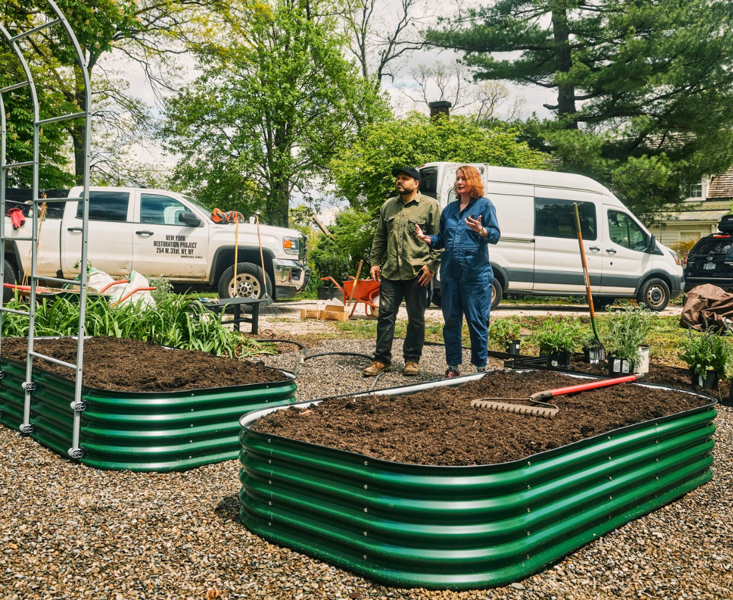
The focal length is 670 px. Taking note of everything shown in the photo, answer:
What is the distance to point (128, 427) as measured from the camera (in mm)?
3557

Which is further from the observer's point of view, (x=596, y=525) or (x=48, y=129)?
(x=48, y=129)

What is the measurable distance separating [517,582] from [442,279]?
3581 millimetres

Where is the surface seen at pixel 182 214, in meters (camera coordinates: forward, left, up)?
(11.09, 3.03, 1.41)

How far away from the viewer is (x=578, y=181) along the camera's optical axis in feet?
43.3

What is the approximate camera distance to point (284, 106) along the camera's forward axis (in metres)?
26.6

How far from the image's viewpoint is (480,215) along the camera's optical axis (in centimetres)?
555

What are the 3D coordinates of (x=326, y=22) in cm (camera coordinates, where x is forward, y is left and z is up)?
(2884, 170, 1187)

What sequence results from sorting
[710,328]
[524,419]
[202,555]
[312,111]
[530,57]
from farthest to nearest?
[312,111] > [530,57] > [710,328] > [524,419] > [202,555]

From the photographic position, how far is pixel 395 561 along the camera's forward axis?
2.34 metres

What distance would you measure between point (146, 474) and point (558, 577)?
6.95 feet

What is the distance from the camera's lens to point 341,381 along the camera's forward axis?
6.00m

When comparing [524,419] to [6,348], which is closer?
[524,419]

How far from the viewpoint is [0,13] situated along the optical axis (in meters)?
15.1

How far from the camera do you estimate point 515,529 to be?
2398mm

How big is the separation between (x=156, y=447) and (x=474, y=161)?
1326 cm

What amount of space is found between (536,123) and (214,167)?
12.9m

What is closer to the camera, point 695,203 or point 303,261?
point 303,261

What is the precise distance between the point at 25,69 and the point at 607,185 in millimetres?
18709

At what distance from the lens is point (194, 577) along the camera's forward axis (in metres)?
2.37

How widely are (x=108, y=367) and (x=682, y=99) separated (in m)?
19.8

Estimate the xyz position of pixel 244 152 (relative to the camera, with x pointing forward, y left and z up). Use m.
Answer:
(26.41, 4.79, 5.78)

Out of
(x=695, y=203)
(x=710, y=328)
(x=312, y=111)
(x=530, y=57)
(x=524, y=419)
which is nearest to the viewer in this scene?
(x=524, y=419)
